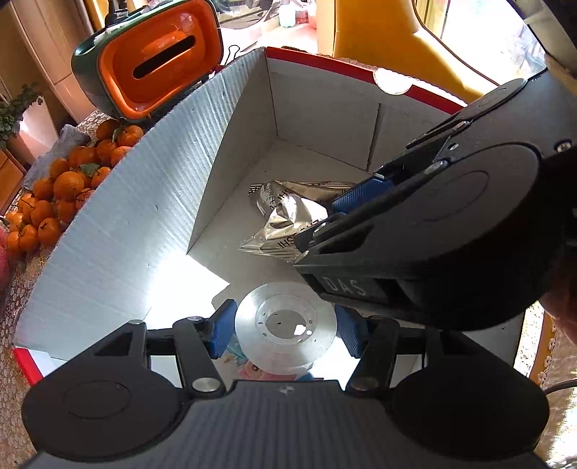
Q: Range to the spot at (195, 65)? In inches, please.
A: Looks like 12.0 inches.
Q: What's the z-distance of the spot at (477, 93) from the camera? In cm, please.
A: Approximately 39.0 centimeters.
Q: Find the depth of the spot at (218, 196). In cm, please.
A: About 22.5 centimeters.
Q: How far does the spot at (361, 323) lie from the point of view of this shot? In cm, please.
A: Approximately 10.4 centimeters.
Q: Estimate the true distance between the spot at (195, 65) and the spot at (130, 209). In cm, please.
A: Around 27.8 centimeters, point to point.
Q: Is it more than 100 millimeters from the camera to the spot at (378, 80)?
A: yes
